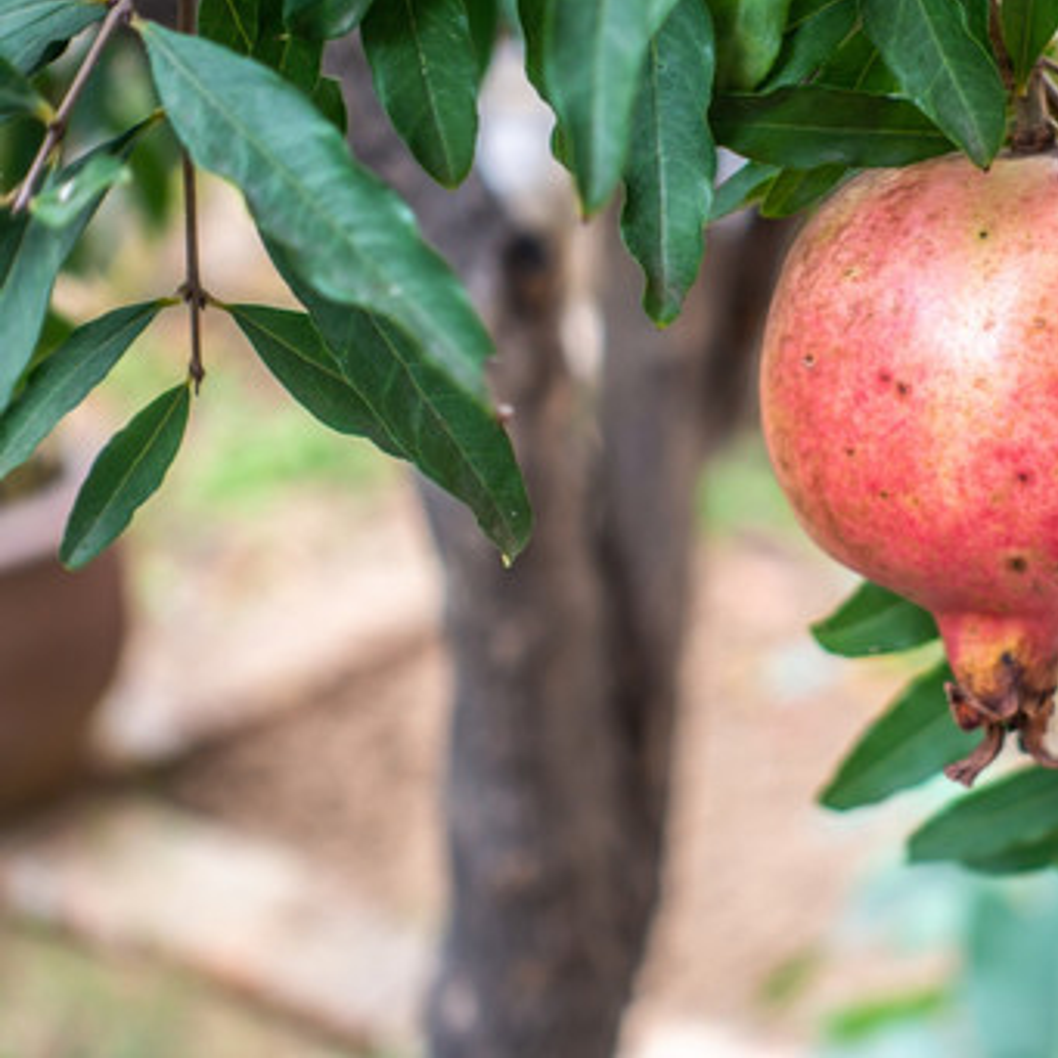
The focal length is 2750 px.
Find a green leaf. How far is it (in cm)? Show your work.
Location: (318, 200)
Opposite edges: (144, 26), (485, 395)
Size in pixels = sqrt((485 - 144)**2 + (395 - 26)**2) = 502 px
Actual size ~ 7.0 cm
Distance = focal length * actual size / size in pixels = 2750 * 7.0 / 502 = 38.3 cm
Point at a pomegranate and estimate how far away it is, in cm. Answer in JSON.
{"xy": [1028, 401], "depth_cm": 42.3}
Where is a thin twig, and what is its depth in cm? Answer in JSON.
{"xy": [190, 187], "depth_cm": 44.7}
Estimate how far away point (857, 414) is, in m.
0.433
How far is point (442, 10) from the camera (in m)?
0.451
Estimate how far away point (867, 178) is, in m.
0.464
